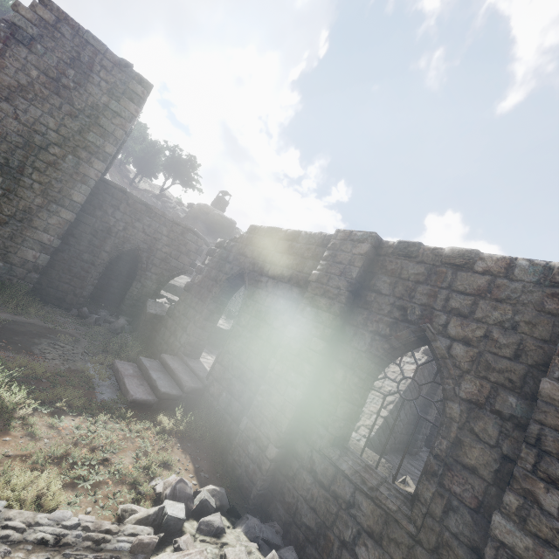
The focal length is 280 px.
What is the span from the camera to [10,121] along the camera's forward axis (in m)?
10.3

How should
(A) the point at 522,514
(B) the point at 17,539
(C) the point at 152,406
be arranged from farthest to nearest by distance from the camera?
(C) the point at 152,406, (A) the point at 522,514, (B) the point at 17,539

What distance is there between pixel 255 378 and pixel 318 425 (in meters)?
2.42

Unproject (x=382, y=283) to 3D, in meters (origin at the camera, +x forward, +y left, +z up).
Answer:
(6.75, -2.48, -0.09)

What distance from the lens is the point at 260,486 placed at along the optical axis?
629cm

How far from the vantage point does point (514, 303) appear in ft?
16.2

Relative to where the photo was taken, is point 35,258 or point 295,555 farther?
point 35,258

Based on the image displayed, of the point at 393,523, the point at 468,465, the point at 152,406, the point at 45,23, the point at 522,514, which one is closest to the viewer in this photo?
the point at 522,514

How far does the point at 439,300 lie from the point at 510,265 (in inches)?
52.9

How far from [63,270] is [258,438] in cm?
1197

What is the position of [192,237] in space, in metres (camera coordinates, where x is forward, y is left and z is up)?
(15.73, 4.89, 2.38)

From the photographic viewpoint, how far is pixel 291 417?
6.48m

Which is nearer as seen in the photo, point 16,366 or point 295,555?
point 295,555

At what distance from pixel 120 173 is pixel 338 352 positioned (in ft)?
228

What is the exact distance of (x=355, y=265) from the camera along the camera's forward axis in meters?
7.03

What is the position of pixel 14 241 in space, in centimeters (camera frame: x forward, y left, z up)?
(1092, 1036, 148)

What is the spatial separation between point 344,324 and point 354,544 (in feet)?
13.6

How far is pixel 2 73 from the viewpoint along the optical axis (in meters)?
10.0

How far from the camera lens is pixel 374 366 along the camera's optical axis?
623 centimetres

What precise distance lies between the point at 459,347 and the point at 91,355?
1082 cm

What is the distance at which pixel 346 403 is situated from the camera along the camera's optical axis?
6164mm

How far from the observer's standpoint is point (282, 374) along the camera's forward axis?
280 inches

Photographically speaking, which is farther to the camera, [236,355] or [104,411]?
[236,355]
